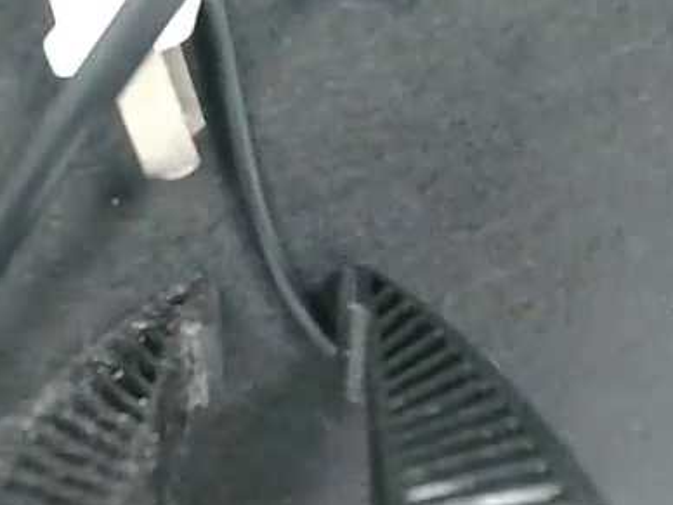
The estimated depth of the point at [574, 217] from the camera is 142 mm.
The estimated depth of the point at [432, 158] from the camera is 126 mm.
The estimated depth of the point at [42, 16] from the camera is 95 mm.
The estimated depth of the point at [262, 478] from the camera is 140 mm.
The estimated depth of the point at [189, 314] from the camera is 116 mm.
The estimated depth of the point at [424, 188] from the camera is 128 mm.
